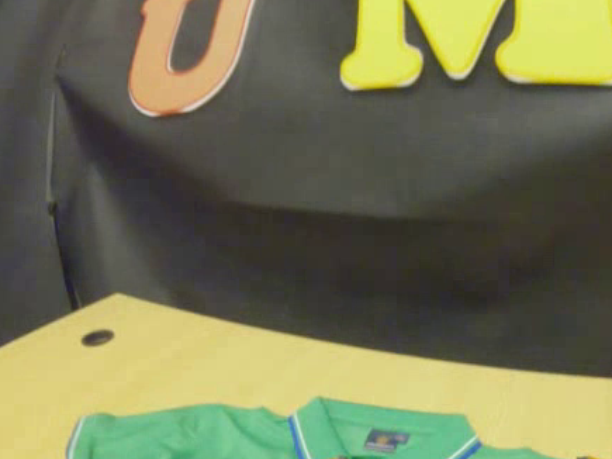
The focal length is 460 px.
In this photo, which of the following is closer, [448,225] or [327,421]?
[327,421]

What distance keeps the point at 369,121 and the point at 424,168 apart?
0.094 meters

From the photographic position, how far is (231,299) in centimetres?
71.2

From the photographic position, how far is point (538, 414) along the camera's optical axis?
1.172 ft

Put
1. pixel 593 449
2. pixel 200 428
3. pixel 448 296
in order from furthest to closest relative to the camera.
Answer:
pixel 448 296
pixel 200 428
pixel 593 449

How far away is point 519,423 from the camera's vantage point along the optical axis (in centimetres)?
35.0

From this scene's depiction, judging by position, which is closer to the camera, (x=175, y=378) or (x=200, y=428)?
(x=200, y=428)

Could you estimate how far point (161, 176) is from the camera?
2.421ft

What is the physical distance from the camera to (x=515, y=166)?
1.365 feet

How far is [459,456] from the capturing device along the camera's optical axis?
0.310 metres

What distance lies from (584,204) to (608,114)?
10.9 cm

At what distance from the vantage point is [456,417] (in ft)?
1.201

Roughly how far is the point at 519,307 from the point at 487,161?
193mm

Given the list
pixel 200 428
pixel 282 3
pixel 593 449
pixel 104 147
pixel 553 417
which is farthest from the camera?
pixel 104 147

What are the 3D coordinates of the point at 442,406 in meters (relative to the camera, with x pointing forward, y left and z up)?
(0.403, -0.127, -0.201)

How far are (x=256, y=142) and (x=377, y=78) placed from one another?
19.6 cm

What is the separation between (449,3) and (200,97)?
1.299 feet

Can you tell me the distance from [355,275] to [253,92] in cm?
31.8

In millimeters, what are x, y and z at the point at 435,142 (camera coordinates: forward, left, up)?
(467, -135, 108)

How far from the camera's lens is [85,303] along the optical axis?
0.960 metres

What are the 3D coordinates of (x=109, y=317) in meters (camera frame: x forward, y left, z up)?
(0.735, 0.364, -0.158)

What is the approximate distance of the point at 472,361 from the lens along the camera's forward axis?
51.0 centimetres

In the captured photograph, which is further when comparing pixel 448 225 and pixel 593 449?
pixel 448 225
